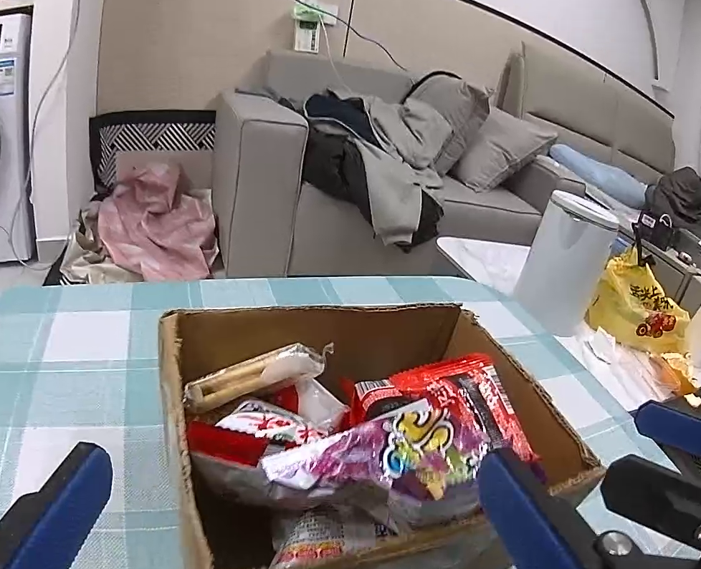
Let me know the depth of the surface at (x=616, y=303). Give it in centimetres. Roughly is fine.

104 cm

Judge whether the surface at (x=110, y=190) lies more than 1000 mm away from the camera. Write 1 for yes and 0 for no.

1

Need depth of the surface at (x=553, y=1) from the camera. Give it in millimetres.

2679 mm

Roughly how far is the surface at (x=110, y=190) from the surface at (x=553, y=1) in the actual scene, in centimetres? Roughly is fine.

349 cm

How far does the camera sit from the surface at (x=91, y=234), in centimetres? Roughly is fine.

176 cm

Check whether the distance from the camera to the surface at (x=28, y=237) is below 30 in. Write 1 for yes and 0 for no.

0

